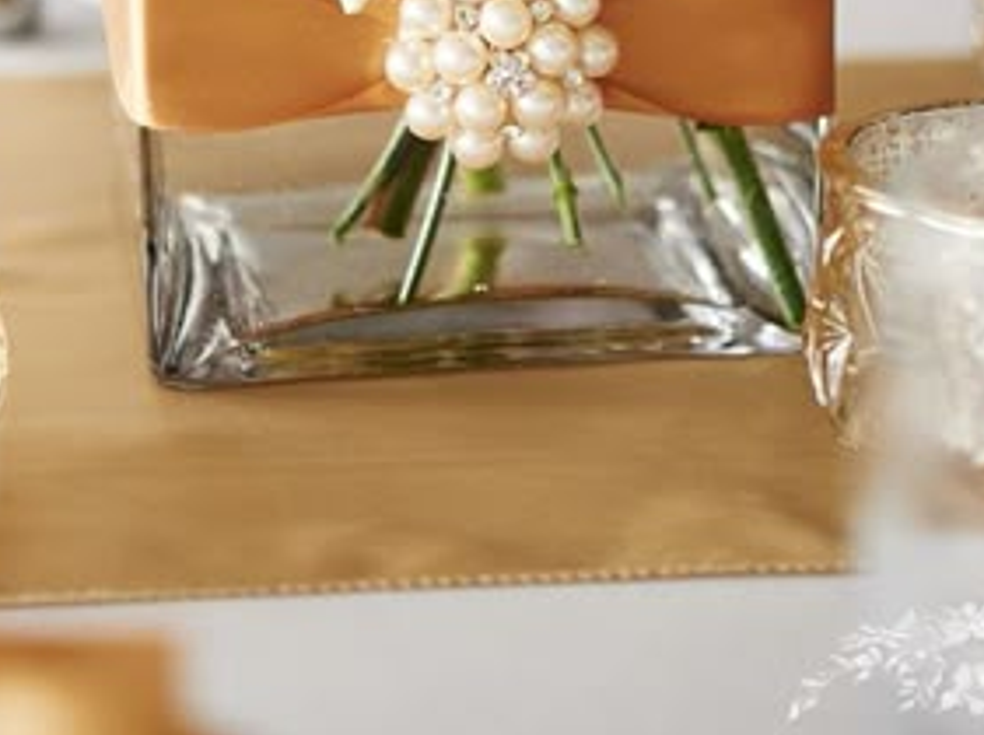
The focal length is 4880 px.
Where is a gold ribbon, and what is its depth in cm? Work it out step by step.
Position in the image: (330, 54)
Edge pixels: (106, 26), (828, 33)
Apparent size = √((828 - 106)² + (33 - 26)²) = 722 px
Physical size ≈ 12.6 cm
Distance = focal length · physical size / apparent size = 4880 · 12.6 / 722 = 85.2 cm
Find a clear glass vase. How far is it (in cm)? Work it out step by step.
Position in the image: (492, 225)
Edge pixels: (141, 148), (814, 246)
Apparent size = √((814 - 141)² + (246 - 148)²) = 680 px
Physical size ≈ 12.3 cm
Distance = focal length · physical size / apparent size = 4880 · 12.3 / 680 = 88.3 cm
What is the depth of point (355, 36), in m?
0.850
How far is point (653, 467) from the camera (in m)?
0.843
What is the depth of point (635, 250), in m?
0.888
